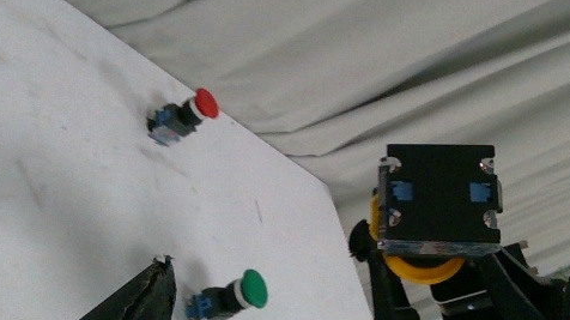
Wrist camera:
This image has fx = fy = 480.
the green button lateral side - left
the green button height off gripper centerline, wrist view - down: 25.3 centimetres
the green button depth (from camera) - 44.6 centimetres
